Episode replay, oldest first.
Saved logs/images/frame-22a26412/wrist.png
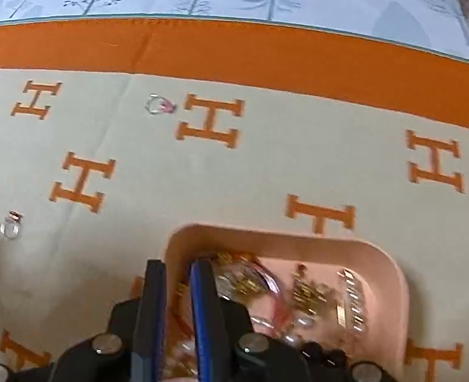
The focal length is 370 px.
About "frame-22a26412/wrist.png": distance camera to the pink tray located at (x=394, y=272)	17.5 centimetres
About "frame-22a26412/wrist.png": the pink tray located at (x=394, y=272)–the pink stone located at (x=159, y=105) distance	21.0 centimetres
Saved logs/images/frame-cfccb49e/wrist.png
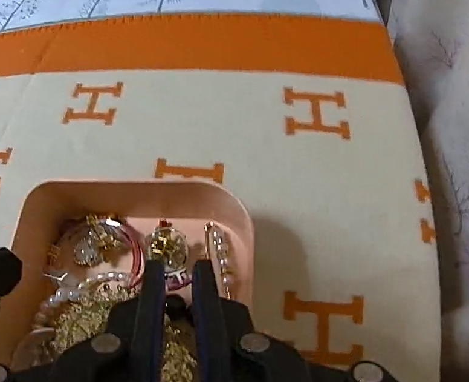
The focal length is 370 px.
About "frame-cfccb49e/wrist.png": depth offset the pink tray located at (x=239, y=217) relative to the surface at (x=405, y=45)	-29.7 centimetres
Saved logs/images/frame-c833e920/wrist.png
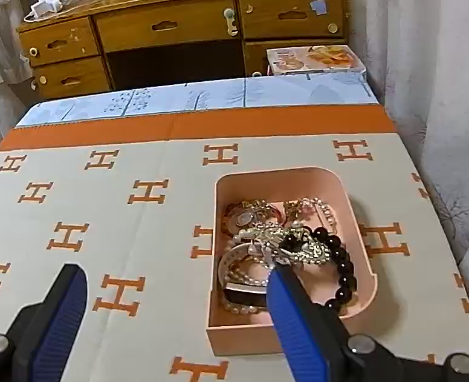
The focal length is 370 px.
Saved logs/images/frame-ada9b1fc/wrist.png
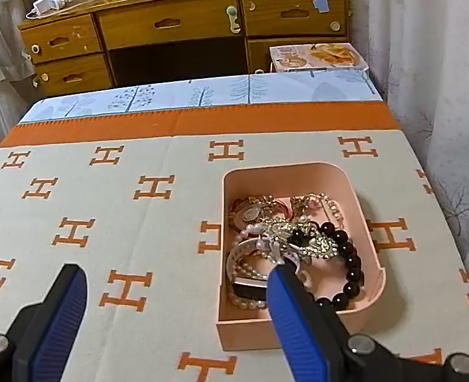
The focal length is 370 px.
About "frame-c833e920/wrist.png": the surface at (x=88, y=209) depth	43.0 centimetres
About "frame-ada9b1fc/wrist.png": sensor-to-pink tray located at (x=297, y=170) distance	38.3 centimetres
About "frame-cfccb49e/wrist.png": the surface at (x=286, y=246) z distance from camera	21.4 centimetres
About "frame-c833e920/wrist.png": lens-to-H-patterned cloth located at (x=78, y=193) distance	45.4 centimetres
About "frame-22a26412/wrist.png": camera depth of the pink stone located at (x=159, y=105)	28.5 centimetres
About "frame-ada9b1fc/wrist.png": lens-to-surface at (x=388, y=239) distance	35.0 centimetres
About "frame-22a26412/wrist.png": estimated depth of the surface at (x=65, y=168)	26.7 centimetres
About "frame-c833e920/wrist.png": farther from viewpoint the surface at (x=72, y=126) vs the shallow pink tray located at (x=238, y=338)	the surface at (x=72, y=126)
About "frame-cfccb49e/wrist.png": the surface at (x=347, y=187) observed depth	22.9 centimetres
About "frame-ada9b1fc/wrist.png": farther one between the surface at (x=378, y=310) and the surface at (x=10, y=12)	the surface at (x=10, y=12)
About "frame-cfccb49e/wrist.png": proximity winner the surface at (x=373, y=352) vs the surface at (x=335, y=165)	the surface at (x=373, y=352)
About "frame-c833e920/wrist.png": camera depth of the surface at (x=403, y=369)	7.6 centimetres
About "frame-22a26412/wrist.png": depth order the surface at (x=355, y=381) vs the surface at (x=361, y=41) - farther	the surface at (x=361, y=41)
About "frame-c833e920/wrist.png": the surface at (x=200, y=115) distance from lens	56.8 centimetres
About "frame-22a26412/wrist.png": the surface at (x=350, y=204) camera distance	23.8 centimetres
